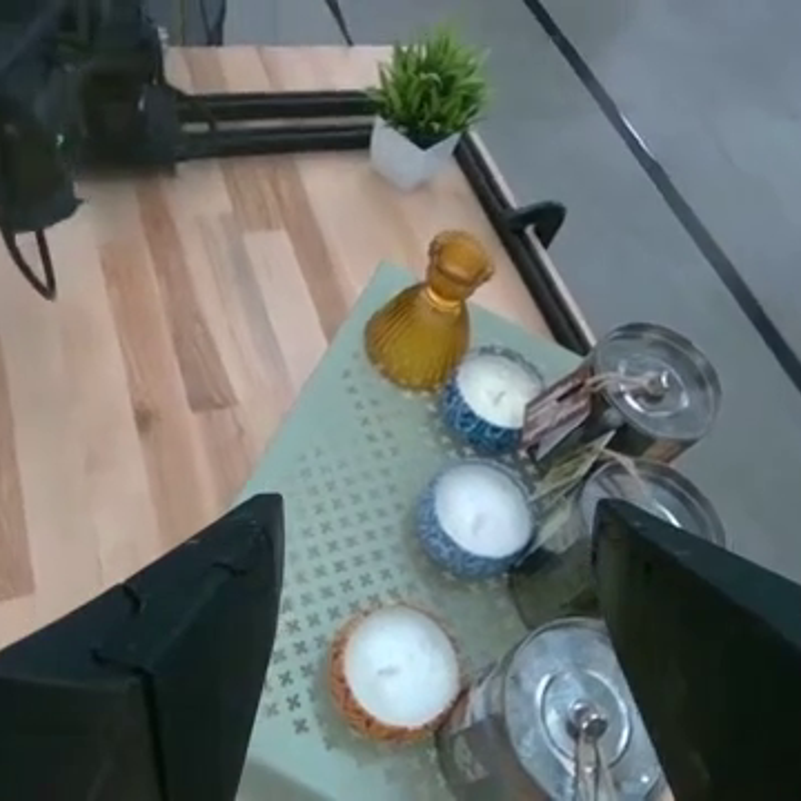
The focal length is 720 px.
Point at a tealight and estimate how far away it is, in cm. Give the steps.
Pixel: (394, 666)
Edge pixels: (373, 610), (415, 737)
Size in pixels = √((415 - 373)² + (737 - 610)²) = 134 px
Actual size ≈ 5.8 cm
Depth = focal length · actual size / size in pixels = 720 · 5.8 / 134 = 31.2 cm
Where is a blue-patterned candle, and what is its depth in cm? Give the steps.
Pixel: (492, 388)
Edge pixels: (448, 380), (523, 413)
Size in pixels = √((523 - 448)² + (413 - 380)²) = 82 px
Actual size ≈ 4.8 cm
Depth = focal length · actual size / size in pixels = 720 · 4.8 / 82 = 42.1 cm
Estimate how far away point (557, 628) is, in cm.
30.5
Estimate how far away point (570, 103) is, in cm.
253.3
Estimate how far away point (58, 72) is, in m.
0.392
